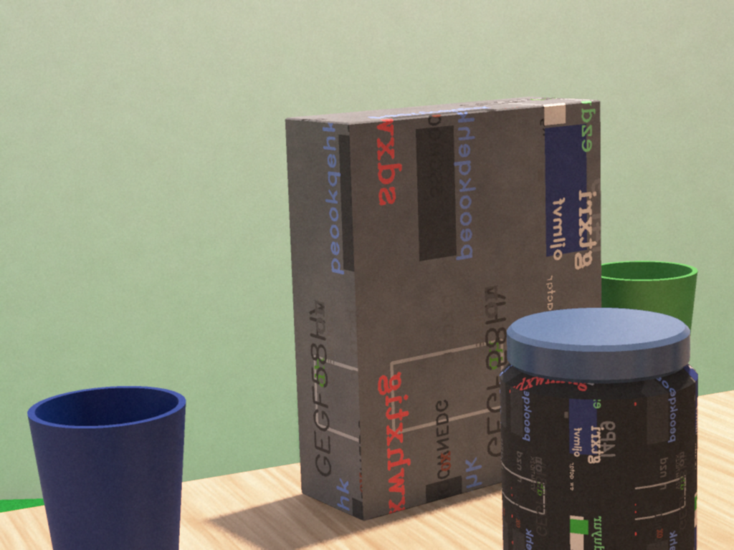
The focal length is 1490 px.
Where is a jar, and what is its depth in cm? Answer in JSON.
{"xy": [598, 432], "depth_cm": 56.6}
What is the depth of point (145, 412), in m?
0.65
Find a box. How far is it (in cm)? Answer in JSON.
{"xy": [429, 283], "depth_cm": 76.0}
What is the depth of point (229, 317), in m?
3.44
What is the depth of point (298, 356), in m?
0.79
